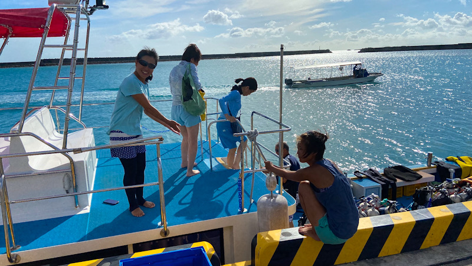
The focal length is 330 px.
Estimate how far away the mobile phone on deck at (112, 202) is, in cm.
407.8
